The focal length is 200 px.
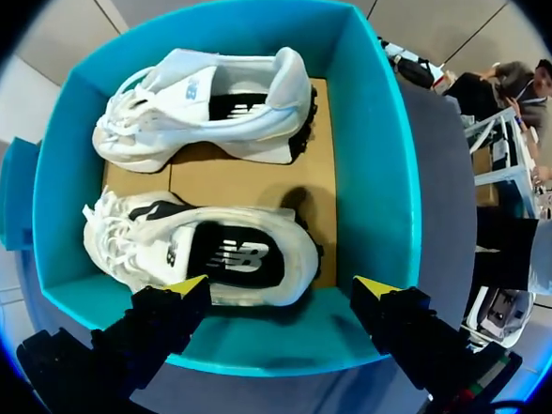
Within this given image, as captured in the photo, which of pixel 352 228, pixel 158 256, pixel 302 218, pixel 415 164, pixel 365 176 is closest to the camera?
pixel 415 164

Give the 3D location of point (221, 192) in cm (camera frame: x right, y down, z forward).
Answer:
(-6.5, -1.7, 22.7)

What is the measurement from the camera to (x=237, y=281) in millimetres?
166

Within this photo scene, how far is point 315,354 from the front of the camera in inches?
3.78

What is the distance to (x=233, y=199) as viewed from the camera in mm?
227

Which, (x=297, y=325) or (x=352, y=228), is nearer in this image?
(x=297, y=325)

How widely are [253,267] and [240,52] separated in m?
0.243

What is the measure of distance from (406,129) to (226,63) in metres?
0.163

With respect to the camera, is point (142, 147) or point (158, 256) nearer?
point (158, 256)

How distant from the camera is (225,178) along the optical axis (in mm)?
228

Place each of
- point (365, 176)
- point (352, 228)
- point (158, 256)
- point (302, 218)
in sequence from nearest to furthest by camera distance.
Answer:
point (158, 256) < point (365, 176) < point (352, 228) < point (302, 218)

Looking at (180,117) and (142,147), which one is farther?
(142,147)

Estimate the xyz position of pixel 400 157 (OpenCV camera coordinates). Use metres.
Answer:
(0.075, -0.030, 0.100)

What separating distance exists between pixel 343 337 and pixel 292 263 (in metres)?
0.071

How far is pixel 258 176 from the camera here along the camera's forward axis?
0.228 m

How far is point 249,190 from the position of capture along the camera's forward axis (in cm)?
22.7

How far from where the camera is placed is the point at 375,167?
0.134 meters

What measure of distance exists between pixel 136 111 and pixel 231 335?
20.4 cm

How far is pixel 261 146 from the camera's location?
7.65 inches

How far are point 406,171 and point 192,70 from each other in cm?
19.9

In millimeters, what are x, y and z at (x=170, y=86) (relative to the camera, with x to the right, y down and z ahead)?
(-106, -120, 150)

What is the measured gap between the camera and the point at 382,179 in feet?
0.408

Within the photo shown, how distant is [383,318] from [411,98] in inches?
13.91
